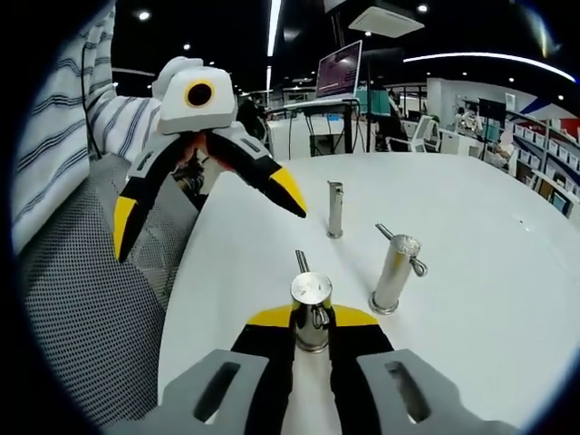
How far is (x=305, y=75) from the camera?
4.18 meters

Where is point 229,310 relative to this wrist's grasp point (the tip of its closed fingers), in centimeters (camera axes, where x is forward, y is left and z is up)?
(1.4, 6.4, -1.2)

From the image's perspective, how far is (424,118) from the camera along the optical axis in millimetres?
1532

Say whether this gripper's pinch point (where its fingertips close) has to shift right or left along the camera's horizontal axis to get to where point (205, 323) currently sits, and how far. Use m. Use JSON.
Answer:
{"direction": "left", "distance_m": 0.083}

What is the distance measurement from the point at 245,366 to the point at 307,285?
0.05 metres

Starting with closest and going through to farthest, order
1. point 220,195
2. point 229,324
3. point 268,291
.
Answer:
point 229,324 < point 268,291 < point 220,195

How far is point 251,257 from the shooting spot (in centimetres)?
19.5

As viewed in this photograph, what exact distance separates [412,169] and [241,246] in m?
0.44

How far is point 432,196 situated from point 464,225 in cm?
9.6

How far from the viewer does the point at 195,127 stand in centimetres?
14.8

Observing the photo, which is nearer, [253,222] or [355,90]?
[253,222]

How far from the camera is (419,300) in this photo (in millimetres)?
131

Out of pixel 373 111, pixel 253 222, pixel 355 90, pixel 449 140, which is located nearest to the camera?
pixel 253 222

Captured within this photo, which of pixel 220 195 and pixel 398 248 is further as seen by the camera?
pixel 220 195

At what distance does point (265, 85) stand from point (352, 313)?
566.8 cm

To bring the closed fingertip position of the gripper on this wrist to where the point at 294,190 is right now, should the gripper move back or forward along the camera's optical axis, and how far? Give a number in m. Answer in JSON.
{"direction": "forward", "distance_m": 0.040}

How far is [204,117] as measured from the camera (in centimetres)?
14.4

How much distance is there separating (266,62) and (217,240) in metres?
5.12

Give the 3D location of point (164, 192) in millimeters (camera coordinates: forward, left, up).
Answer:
(235, 209, 45)

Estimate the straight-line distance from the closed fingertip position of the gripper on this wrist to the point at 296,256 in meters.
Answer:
0.07

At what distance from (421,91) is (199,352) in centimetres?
647.5

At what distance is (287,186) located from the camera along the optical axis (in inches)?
6.45

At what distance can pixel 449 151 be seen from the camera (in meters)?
2.33

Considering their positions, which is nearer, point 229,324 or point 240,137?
point 229,324

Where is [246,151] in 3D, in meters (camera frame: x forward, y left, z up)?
(0.168, 0.052, 0.066)

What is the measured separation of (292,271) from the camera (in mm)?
177

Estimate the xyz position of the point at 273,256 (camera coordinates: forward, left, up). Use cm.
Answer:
(19.6, 3.0, -3.5)
